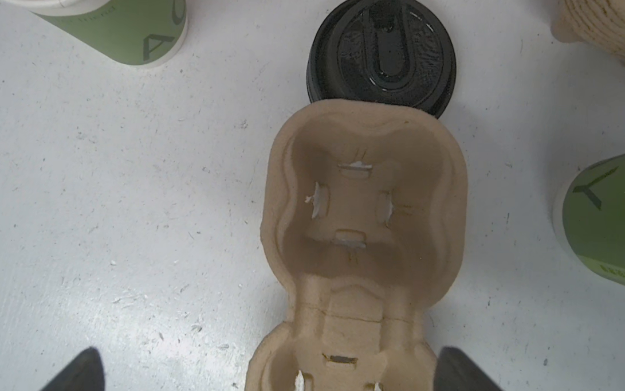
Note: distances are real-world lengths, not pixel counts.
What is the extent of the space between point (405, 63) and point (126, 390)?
0.822 feet

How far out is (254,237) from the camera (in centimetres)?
24.8

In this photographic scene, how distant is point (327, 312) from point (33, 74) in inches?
9.60

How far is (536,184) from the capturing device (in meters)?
0.269

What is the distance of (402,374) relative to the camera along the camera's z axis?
0.224 meters

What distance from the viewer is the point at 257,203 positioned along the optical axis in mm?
249

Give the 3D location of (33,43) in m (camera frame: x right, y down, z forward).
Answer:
(-0.199, -0.101, 0.234)

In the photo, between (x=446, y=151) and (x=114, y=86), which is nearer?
(x=446, y=151)

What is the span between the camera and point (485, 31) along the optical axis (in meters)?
0.268

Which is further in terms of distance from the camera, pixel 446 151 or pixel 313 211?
pixel 313 211

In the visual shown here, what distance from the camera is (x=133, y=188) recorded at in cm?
24.0

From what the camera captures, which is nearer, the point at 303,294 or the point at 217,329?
the point at 303,294

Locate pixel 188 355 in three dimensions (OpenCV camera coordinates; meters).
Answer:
(-0.079, 0.092, 0.242)

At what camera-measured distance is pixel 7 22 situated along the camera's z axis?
0.232 m

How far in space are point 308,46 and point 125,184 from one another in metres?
0.151

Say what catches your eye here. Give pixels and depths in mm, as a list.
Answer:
- tan cup carrier (362,223): 250 mm
- loose black lid (381,55): 227 mm

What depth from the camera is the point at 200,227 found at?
24.4 centimetres

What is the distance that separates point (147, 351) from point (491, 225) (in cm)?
22.5
